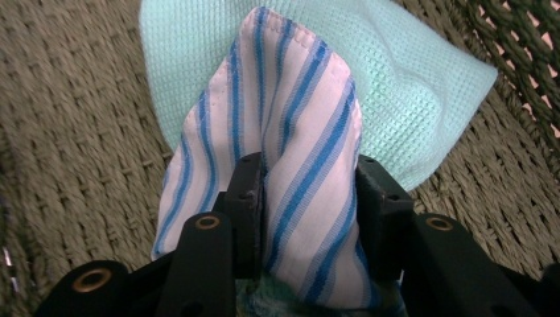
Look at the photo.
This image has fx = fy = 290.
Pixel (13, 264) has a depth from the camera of 13 cm.
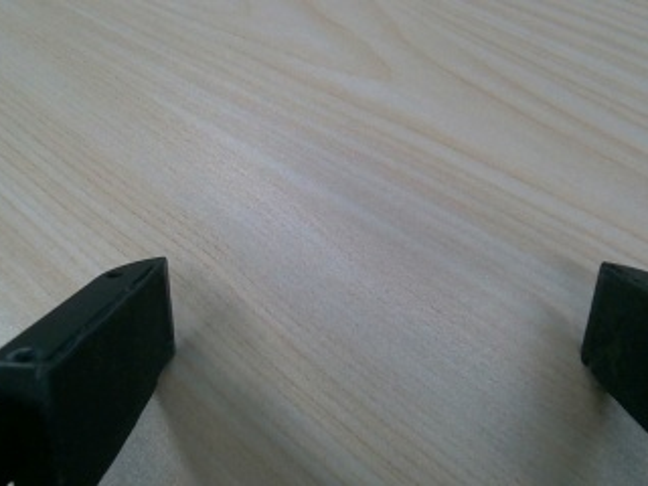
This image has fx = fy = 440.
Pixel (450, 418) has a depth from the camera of 9 cm.
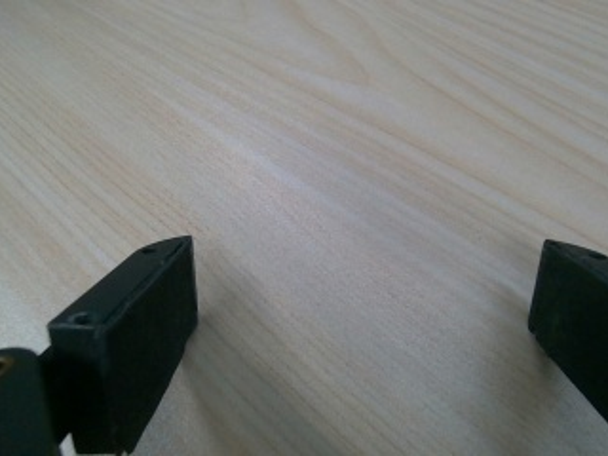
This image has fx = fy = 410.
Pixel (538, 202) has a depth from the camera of 12 cm.
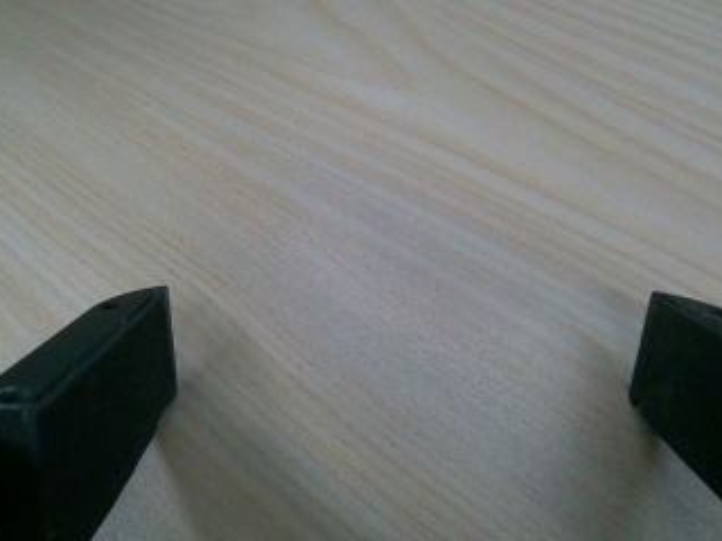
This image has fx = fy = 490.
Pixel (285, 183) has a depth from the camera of 12 cm.
